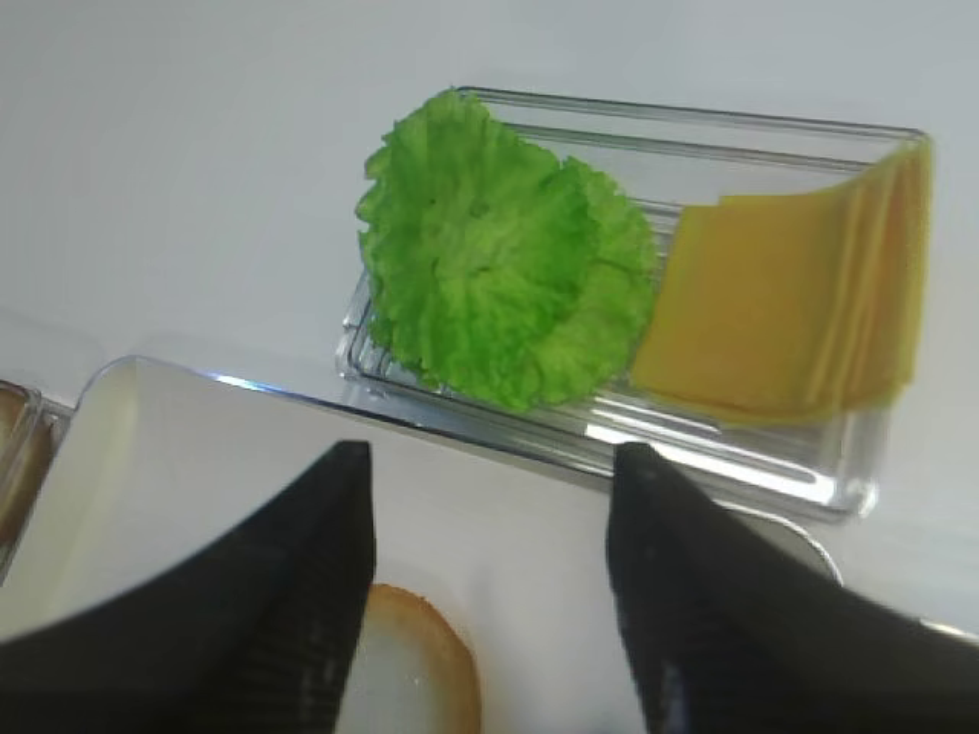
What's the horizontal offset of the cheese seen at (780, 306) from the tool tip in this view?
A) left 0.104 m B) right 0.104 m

B

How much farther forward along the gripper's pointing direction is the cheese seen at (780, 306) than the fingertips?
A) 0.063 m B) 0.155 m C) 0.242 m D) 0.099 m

B

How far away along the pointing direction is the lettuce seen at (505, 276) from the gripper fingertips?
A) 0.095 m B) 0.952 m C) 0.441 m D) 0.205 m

D

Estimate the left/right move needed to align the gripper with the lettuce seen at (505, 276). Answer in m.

Right 0.006 m

